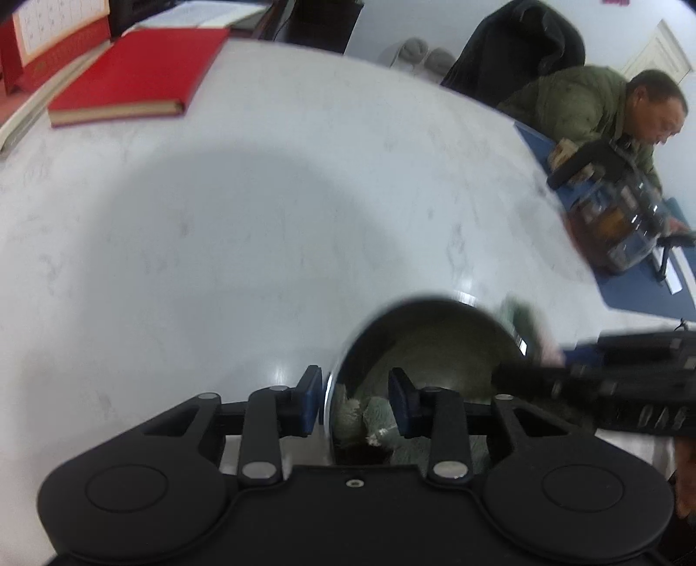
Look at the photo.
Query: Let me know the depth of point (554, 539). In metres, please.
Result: Its depth is about 0.036 metres.
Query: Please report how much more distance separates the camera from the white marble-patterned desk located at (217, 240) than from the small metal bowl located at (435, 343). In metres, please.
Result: That's about 0.047 metres.
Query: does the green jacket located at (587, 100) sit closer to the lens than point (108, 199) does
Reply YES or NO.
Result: NO
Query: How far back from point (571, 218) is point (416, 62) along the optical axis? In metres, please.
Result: Roughly 1.192 metres farther from the camera.
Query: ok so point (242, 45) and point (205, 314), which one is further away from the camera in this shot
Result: The more distant is point (242, 45).
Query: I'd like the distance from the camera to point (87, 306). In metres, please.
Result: Point (87, 306) sits about 0.155 metres away.
